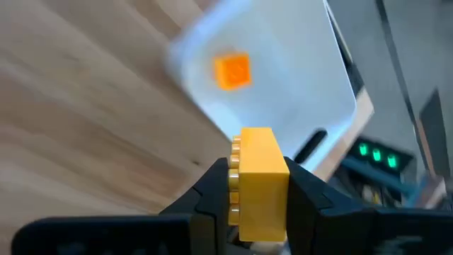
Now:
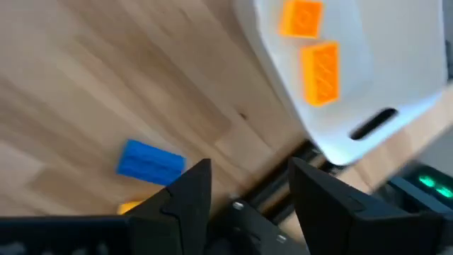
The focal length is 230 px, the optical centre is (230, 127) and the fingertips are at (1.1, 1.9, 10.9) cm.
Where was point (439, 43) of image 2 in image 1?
[341, 65]
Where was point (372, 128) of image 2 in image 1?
[311, 151]
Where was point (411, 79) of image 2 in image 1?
[331, 102]
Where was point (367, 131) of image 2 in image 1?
[306, 155]
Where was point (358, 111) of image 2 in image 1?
[293, 136]
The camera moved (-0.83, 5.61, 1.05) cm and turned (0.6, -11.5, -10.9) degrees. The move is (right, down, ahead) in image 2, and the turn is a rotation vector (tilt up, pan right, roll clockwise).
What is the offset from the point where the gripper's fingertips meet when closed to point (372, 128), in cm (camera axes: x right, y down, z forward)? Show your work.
Match in image 1: (311, 151)
Lens distortion: small
Without the rotation = (311, 151) rotated by (-0.6, 11.5, 10.9) degrees = (360, 177)
Parallax in y = 177 - 128 = 49 px
Pixels from centre = 177 - 127 = 50 px
Depth = (focal length × move down - pixels from centre × move ahead) / parallax = (230 × 5.61 - 50 × 1.05) / 49 = (1290.3 - 52.5) / 49 = 1237.8 / 49 = 25.3 cm
Right of the camera ≈ 15.8 cm
Down from the camera ≈ 0.1 cm
From the fingertips = (right, down, depth) - fingertips = (15.8, 0.1, 25.3) - (1.1, 1.9, 10.9) = (14.7, -1.8, 14.4) cm
Between the fingers? no
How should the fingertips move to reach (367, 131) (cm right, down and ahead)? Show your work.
Match in image 1: (306, 155)
Lens distortion: small
Without the rotation = (306, 155) rotated by (-0.6, 11.5, 10.9) degrees = (354, 180)
Parallax in y = 180 - 131 = 49 px
Pixels from centre = 180 - 127 = 53 px
Depth = (focal length × move down - pixels from centre × move ahead) / parallax = (230 × 5.61 - 53 × 1.05) / 49 = (1290.3 - 55.65) / 49 = 1234.65 / 49 = 25.2 cm
Right of the camera = (x - centre x) × depth / focal length = (367 - 230) × 25.2 / 230 = 15.0 cm
Down from the camera = (y - centre y) × depth / focal length = (131 - 127) × 25.2 / 230 = 0.4 cm
From the fingertips = (right, down, depth) - fingertips = (15.0, 0.4, 25.2) - (1.1, 1.9, 10.9) = (13.9, -1.5, 14.3) cm
Between the fingers? no
